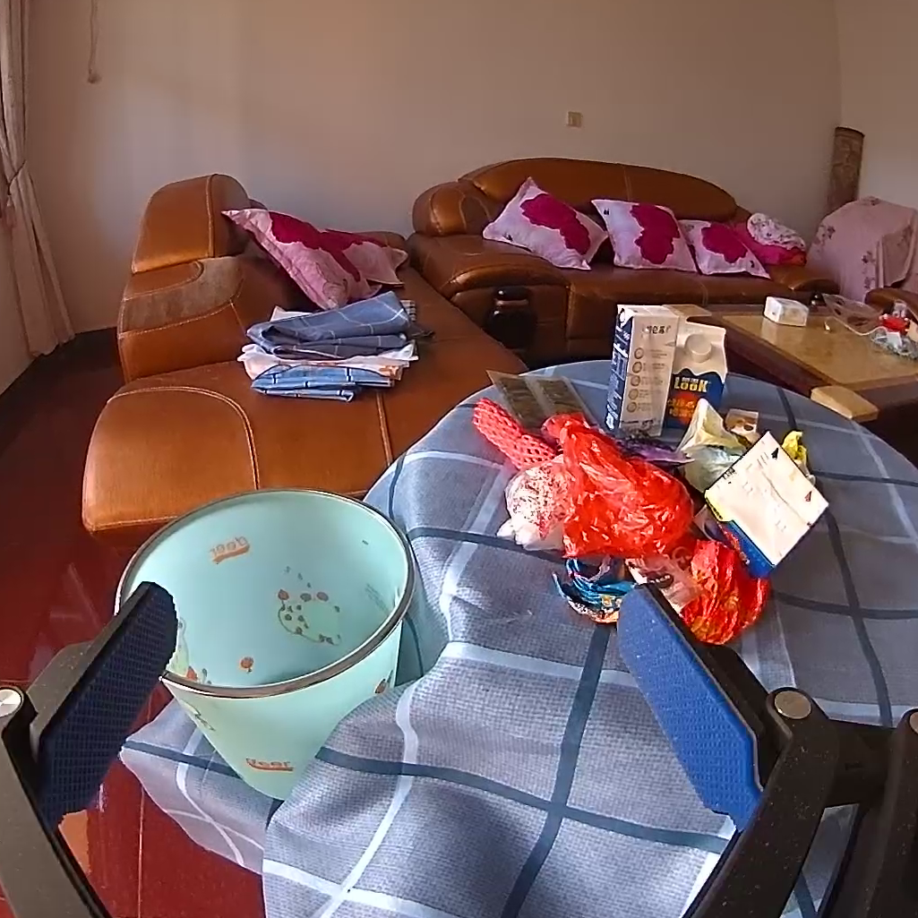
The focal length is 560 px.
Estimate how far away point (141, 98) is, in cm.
216.2
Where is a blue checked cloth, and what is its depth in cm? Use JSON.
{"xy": [373, 324], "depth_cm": 127.4}
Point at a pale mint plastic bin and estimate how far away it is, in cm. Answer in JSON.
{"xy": [293, 587], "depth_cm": 51.9}
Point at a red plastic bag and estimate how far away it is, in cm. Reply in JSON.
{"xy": [630, 510], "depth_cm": 32.3}
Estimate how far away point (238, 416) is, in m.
1.085
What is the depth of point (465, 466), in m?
0.478
